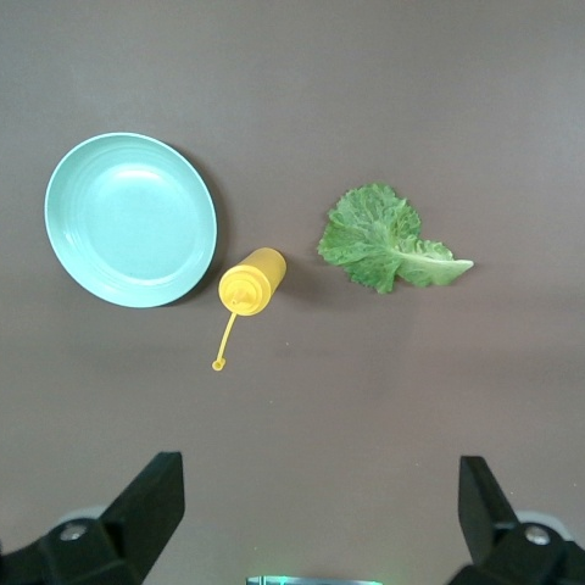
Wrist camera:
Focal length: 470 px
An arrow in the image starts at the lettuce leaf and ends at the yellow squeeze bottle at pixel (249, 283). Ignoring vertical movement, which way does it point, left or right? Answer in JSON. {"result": "left"}
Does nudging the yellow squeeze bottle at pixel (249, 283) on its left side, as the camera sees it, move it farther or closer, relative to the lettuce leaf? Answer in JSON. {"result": "closer"}
